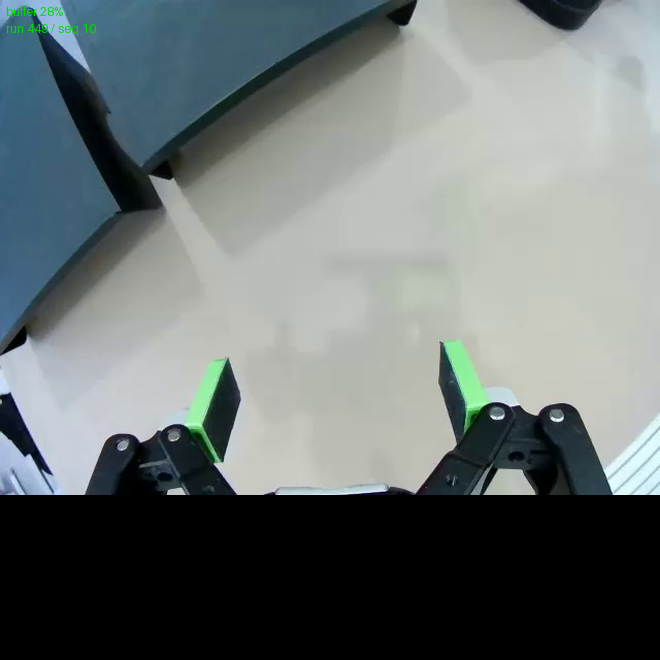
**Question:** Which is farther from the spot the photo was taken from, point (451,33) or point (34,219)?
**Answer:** point (451,33)

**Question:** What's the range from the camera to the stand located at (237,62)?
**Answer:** 199 mm

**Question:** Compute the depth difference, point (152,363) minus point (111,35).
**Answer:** 64 mm

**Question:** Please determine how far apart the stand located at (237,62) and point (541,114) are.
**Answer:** 219 mm

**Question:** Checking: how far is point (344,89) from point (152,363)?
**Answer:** 259 mm

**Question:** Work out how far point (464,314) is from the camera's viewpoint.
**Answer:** 236 mm

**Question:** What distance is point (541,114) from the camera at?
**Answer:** 239 mm

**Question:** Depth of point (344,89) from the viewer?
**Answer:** 263 mm

